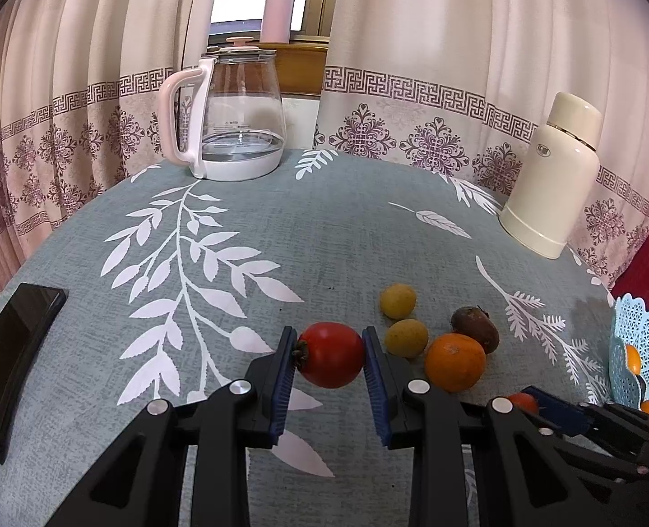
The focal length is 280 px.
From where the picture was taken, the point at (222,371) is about 147 millimeters away.
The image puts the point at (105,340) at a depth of 140 millimeters.
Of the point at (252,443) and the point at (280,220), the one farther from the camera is the point at (280,220).
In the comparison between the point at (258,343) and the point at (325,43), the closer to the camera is the point at (258,343).
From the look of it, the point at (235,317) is 181 millimeters from the camera.
